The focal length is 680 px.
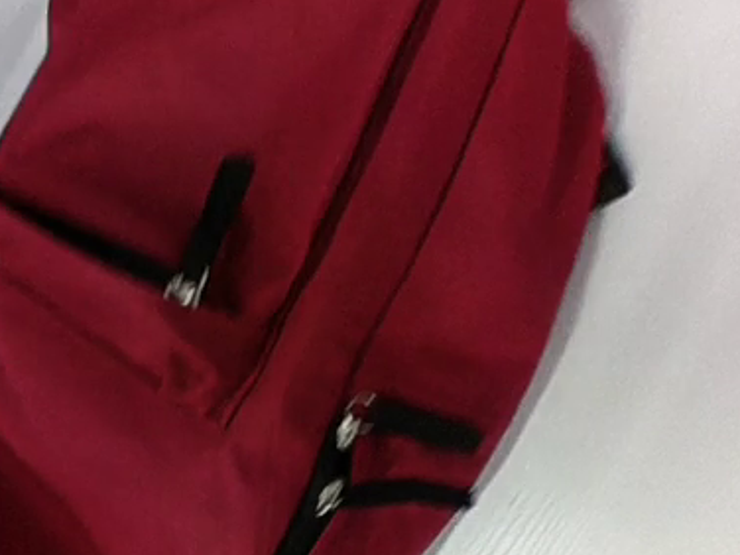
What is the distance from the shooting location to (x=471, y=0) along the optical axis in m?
0.228

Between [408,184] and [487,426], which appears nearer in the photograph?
[408,184]

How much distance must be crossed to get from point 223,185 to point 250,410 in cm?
8.0

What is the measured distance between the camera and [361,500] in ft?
0.790

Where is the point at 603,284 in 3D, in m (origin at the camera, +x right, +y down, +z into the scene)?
(0.104, 0.002, 0.291)

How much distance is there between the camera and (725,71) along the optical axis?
11.13 inches

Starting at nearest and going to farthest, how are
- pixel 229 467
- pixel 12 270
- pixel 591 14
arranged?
1. pixel 229 467
2. pixel 12 270
3. pixel 591 14

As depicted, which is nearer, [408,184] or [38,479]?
[408,184]

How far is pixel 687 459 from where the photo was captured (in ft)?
0.856

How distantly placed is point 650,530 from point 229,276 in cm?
20.4

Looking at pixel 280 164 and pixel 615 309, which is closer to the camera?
pixel 280 164

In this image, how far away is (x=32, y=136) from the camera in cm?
28.8

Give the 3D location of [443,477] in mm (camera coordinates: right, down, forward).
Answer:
(31, 81, 269)

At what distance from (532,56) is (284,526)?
195 mm

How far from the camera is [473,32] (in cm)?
23.1

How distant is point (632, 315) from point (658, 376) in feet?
0.095

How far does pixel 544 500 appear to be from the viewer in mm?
282

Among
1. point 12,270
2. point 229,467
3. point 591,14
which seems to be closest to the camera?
point 229,467

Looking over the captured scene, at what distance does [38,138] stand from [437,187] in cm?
18.8

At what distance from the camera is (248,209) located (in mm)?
242

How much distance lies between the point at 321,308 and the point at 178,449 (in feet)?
0.262

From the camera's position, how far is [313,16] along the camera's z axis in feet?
0.811

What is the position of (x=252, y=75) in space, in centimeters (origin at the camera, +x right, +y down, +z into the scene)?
(-4.5, -7.9, 25.5)
